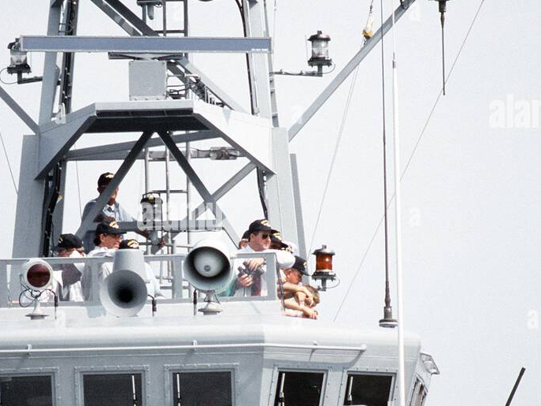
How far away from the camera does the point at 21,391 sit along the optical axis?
50.1 ft

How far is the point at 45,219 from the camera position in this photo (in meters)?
19.7

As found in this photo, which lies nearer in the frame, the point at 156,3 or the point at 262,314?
the point at 262,314

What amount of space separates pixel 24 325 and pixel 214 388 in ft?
5.98

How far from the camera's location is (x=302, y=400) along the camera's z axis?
1548 centimetres

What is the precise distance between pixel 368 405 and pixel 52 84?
236 inches

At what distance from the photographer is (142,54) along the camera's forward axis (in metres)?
18.6

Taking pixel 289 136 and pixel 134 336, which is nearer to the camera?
pixel 134 336

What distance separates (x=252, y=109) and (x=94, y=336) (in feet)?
18.1

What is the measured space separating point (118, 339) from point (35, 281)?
4.44 feet

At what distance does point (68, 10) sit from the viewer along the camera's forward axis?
20278mm

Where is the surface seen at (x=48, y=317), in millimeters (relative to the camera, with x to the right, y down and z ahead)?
(-1976, 1016, 16118)

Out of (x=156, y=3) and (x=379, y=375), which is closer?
(x=379, y=375)

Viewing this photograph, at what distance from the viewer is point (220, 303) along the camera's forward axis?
16292 mm

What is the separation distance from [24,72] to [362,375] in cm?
968

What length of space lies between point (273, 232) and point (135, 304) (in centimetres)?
159

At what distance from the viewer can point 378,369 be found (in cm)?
1554

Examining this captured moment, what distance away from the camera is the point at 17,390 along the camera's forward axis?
15.3 meters

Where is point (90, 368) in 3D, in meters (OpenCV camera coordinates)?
(-1.50, 1.39, 15.18)

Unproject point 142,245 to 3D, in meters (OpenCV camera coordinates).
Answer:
(-1.32, 0.44, 18.77)

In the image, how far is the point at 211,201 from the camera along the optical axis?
18829mm
